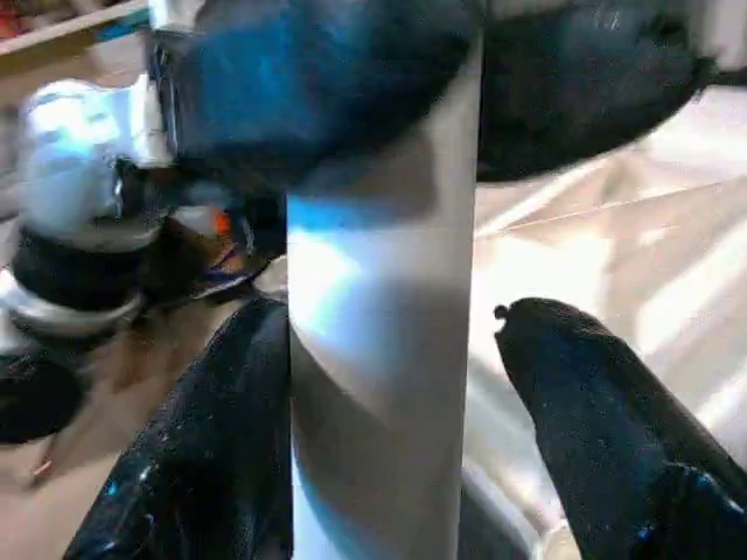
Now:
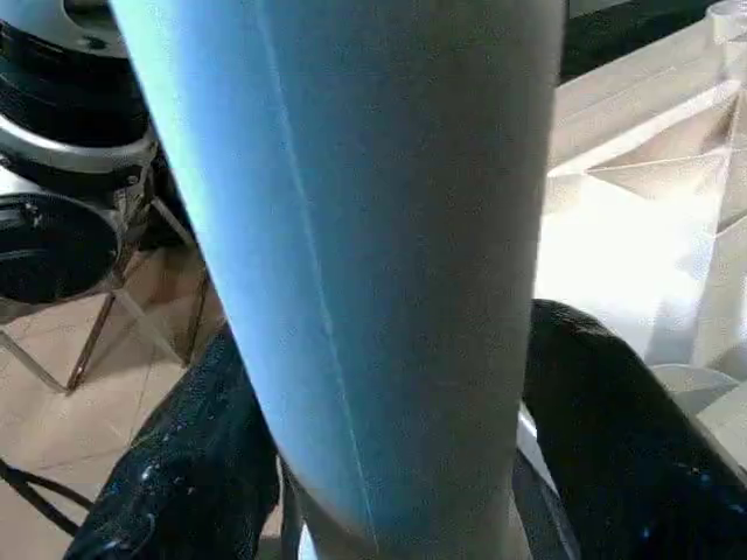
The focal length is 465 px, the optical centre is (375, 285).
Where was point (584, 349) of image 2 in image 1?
on the gripper
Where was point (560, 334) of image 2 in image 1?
on the gripper
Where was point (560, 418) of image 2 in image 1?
on the gripper
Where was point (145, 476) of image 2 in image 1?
on the gripper
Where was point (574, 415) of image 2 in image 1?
on the gripper
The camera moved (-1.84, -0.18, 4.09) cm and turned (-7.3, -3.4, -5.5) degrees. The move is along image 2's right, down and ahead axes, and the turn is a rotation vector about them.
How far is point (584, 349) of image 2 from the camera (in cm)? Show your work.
Same point in image 1: it moves with the camera, so can't triangulate
Depth ≈ 7.7 cm
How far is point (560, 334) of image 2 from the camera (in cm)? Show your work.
Same point in image 1: it moves with the camera, so can't triangulate
Depth ≈ 8.2 cm
